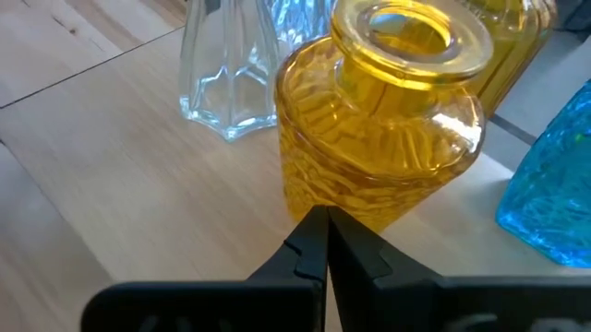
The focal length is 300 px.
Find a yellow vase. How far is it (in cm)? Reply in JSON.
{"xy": [380, 116], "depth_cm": 9.2}
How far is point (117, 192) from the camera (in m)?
0.15
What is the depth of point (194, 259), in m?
0.14
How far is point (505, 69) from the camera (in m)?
0.12
